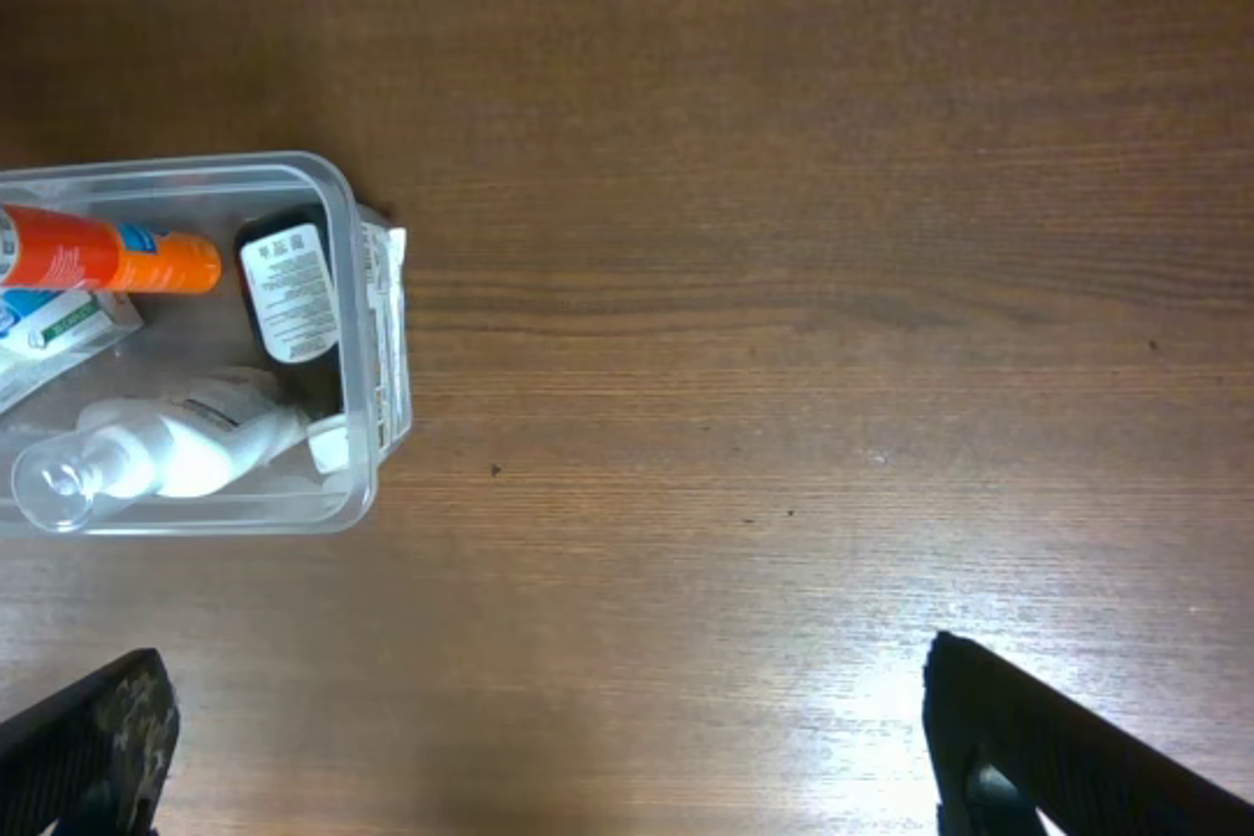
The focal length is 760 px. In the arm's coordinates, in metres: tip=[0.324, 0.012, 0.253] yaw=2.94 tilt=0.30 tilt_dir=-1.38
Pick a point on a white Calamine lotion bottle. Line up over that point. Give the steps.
White Calamine lotion bottle: pixel (170, 449)
Going straight down, the gripper lands at: (586, 405)
Gap right in the picture ≈ -0.144 m
Gap up in the picture ≈ -0.005 m
Picture right, in the arm's axes = (cos(yaw), sin(yaw)) = (cos(2.94), sin(2.94)) = (-0.980, 0.200)
Picture up, in the arm's axes = (-sin(yaw), cos(yaw)) = (-0.200, -0.980)
Move = gap right × picture right + gap up × picture up = -0.144 × (-0.980, 0.200) + (-0.005) × (-0.200, -0.980) = (0.142, -0.024) m
Target = tip + move = (0.324, 0.012) + (0.142, -0.024) = (0.466, -0.012) m
Length of the move = √(0.142² + (-0.024)²) = 0.144 m
Lined up already (within 0.02 m)? 0.144 ≥ 0.02, so no
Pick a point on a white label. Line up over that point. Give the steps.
White label: pixel (284, 265)
Going straight down, the gripper lands at: (586, 405)
Gap right in the picture ≈ -0.126 m
Gap up in the picture ≈ 0.061 m
Picture right, in the arm's axes = (cos(yaw), sin(yaw)) = (cos(2.94), sin(2.94)) = (-0.980, 0.200)
Picture up, in the arm's axes = (-sin(yaw), cos(yaw)) = (-0.200, -0.980)
Move = gap right × picture right + gap up × picture up = -0.126 × (-0.980, 0.200) + 0.061 × (-0.200, -0.980) = (0.111, -0.085) m
Target = tip + move = (0.324, 0.012) + (0.111, -0.085) = (0.435, -0.073) m
Length of the move = √(0.111² + (-0.085)²) = 0.140 m
Lined up already (within 0.02 m)? 0.140 ≥ 0.02, so no
